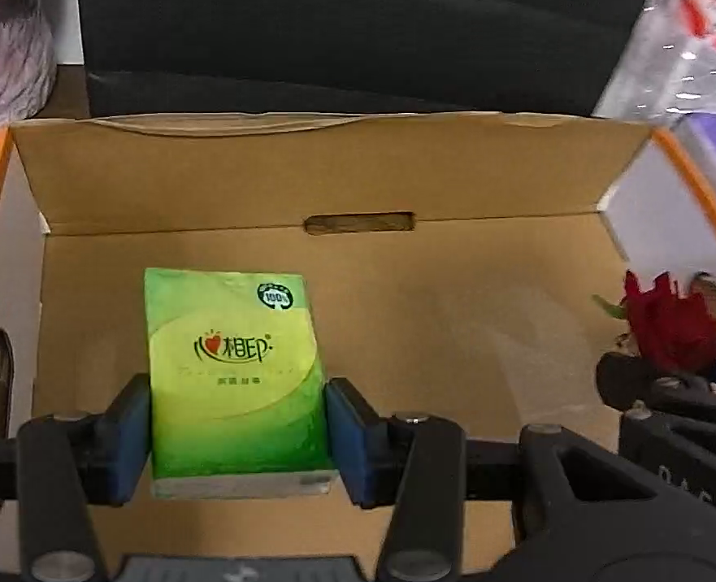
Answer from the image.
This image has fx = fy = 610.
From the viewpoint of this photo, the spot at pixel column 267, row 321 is 16.2 centimetres away.
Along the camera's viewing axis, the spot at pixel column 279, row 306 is 16.7 centimetres out.
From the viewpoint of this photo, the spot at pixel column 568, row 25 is 24.3 centimetres away.
